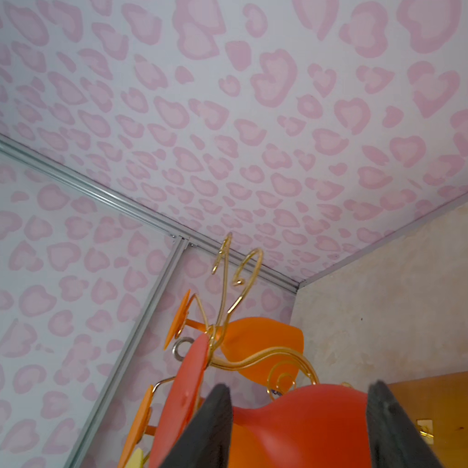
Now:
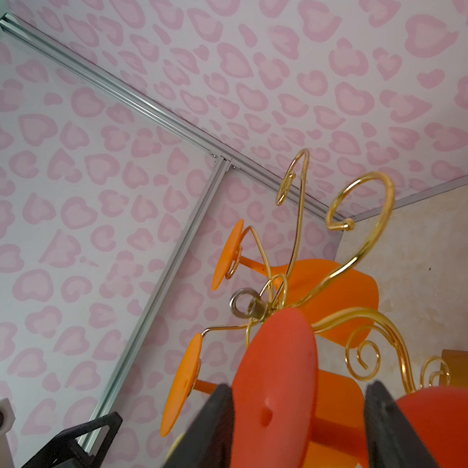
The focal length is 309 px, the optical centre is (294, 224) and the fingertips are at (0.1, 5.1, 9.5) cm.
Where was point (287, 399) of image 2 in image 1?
[193, 386]
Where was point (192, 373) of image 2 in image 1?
[137, 431]
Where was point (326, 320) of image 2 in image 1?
[249, 358]
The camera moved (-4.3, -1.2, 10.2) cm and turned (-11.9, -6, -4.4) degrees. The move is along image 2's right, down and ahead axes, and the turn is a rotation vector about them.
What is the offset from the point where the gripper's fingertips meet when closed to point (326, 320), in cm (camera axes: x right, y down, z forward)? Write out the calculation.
Same point in image 1: (249, 358)
Lens distortion: small
Without the rotation = (249, 358) rotated by (11.9, 6, 4.4) degrees = (276, 284)
Parallax in x = 276 - 326 = -50 px
Pixels from centre = 276 - 294 = -18 px
Depth = (focal length * move right - pixels from centre * move ahead) / parallax = (309 * (-4.3) - (-18) * 10.2) / (-50) = (-1328.7 - (-183.6)) / (-50) = -1145.1 / (-50) = 22.9 cm
Right of the camera: about 2.4 cm
Down from the camera: about 6.7 cm
From the fingertips = (right, down, depth) - fingertips = (2.4, 6.7, 22.9) - (0.1, 5.1, 9.5) = (2.3, 1.6, 13.4) cm
Between the fingers? no
